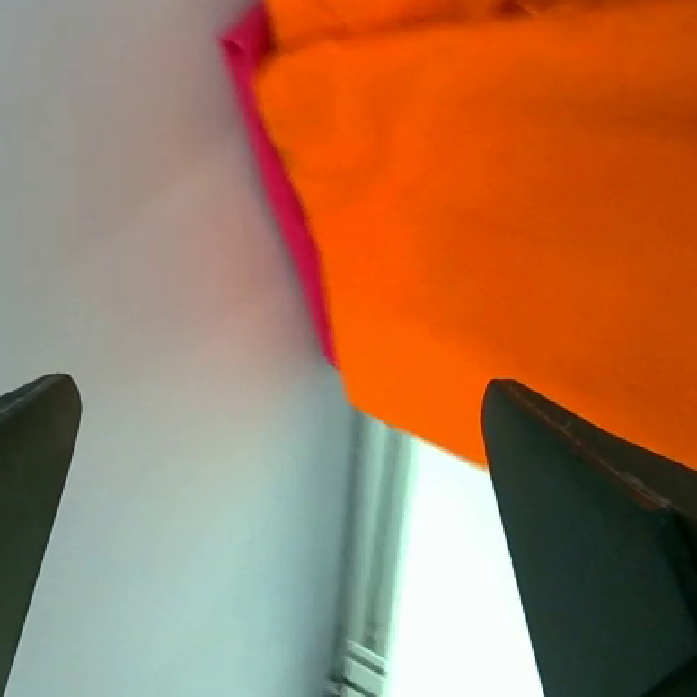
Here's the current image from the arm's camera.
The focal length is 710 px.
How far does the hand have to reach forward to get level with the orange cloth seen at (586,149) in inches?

Approx. 3.7 inches.

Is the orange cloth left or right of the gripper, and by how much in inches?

3.6 inches right.

